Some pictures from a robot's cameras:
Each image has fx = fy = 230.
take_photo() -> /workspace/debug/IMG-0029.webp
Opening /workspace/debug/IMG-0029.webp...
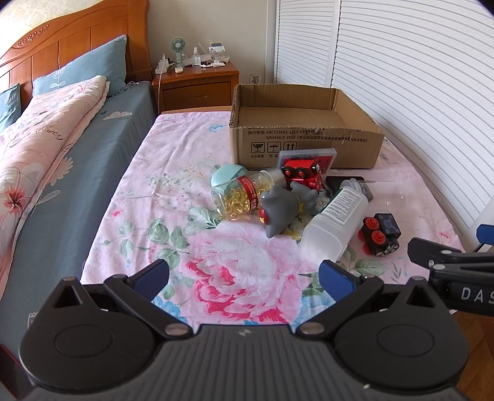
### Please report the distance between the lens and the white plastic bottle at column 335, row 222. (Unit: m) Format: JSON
{"estimate_m": 0.208}

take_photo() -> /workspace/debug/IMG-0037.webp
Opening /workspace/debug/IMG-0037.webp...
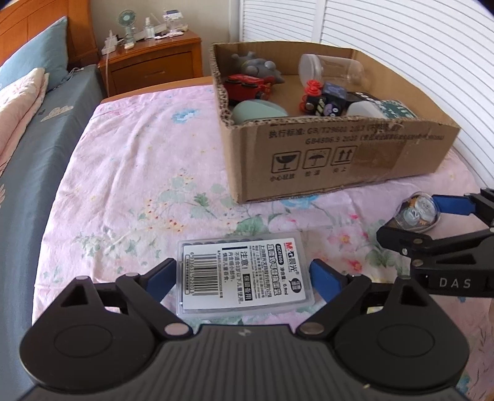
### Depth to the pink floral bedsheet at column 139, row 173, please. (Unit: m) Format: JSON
{"estimate_m": 0.212}

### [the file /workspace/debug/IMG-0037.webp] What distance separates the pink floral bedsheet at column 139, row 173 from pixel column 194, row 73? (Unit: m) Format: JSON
{"estimate_m": 0.956}

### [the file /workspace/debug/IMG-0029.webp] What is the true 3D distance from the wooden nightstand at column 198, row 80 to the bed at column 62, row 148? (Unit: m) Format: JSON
{"estimate_m": 0.780}

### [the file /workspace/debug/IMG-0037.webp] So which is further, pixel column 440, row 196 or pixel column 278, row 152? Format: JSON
{"estimate": "pixel column 440, row 196"}

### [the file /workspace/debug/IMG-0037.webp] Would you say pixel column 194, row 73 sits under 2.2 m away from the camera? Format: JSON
{"estimate": true}

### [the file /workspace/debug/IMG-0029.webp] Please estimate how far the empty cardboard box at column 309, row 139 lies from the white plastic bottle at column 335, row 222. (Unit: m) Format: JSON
{"estimate_m": 0.163}

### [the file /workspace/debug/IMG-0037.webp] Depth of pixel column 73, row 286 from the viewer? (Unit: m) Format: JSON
{"estimate_m": 0.072}

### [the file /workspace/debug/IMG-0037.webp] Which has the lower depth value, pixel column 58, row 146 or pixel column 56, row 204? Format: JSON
{"estimate": "pixel column 56, row 204"}

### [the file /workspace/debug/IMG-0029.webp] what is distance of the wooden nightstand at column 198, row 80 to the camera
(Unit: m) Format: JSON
{"estimate_m": 1.082}

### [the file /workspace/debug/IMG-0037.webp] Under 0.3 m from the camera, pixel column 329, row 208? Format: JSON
{"estimate": true}

